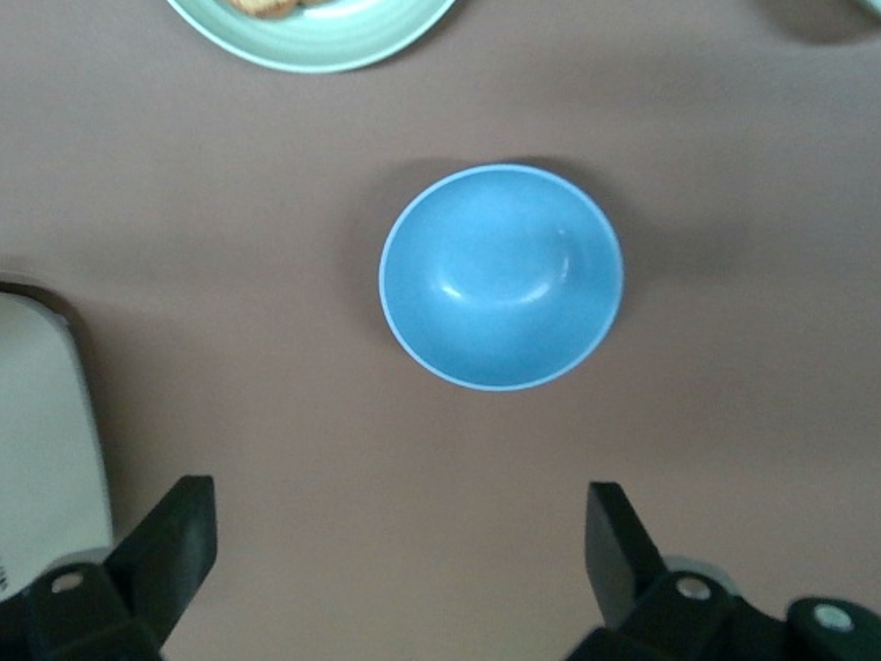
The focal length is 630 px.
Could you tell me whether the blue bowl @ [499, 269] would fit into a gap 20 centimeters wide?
yes
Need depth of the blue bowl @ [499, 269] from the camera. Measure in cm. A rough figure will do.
39 centimeters
